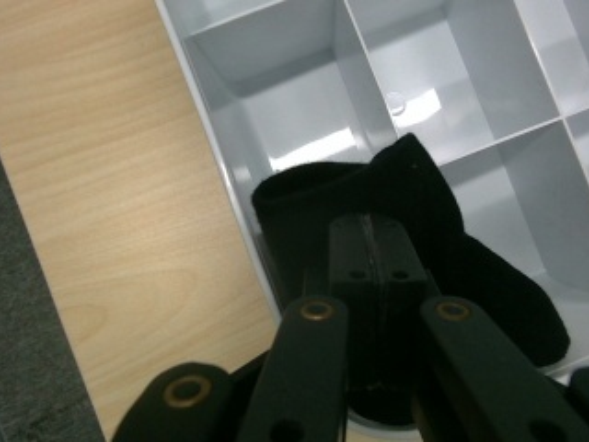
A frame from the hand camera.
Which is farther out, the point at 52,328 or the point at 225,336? The point at 52,328.
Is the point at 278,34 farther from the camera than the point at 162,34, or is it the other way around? The point at 162,34.
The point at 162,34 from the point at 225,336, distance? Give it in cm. 15.7 centimeters.
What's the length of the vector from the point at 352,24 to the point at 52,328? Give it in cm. 101.1 centimeters.
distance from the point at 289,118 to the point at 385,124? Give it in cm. 6.2 centimeters.
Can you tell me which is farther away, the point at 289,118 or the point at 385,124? The point at 289,118.
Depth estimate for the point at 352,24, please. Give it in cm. 15.0 centimeters.
